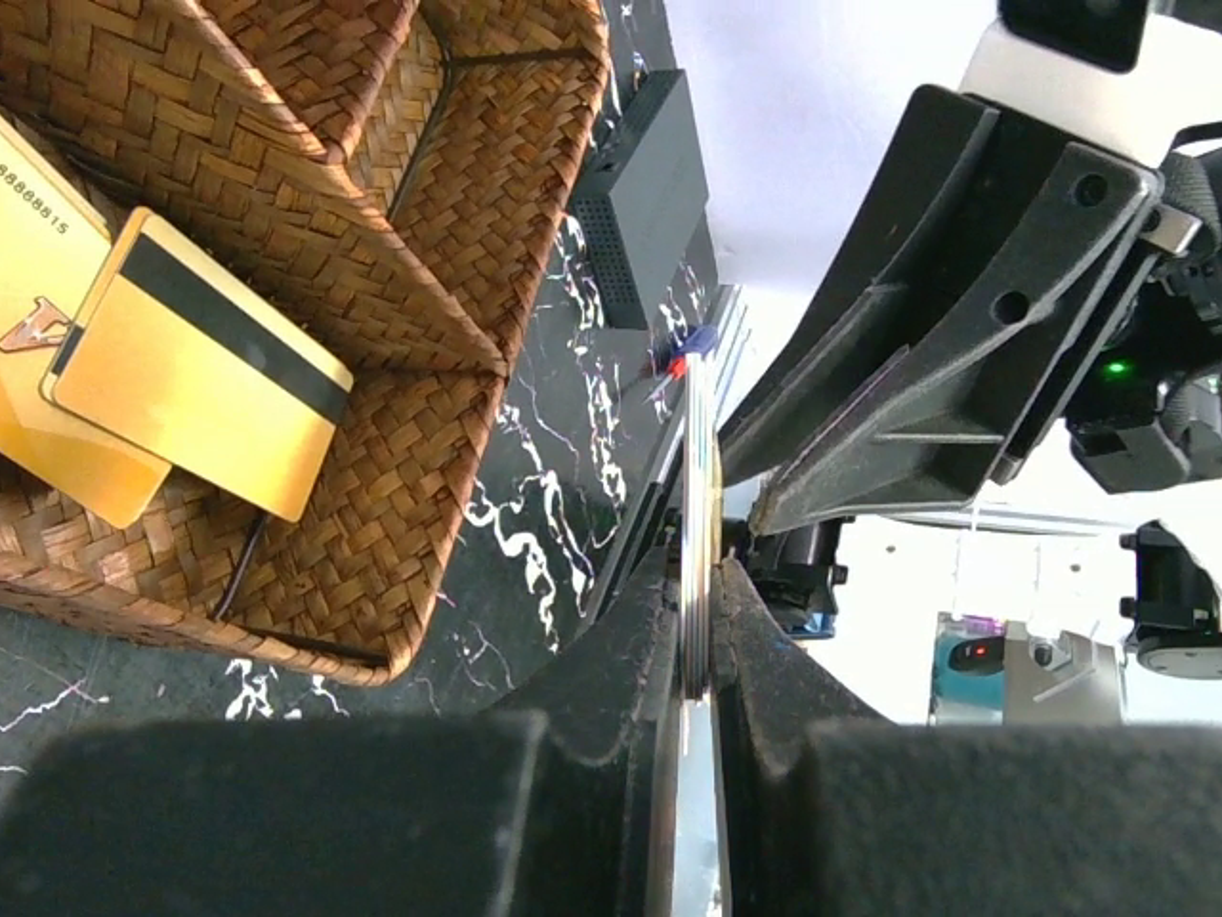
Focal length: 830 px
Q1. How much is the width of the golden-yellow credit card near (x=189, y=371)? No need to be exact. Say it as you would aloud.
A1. two inches

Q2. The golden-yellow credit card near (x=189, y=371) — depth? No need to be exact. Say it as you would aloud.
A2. nine inches

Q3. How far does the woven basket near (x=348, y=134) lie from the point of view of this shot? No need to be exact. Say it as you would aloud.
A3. eight inches

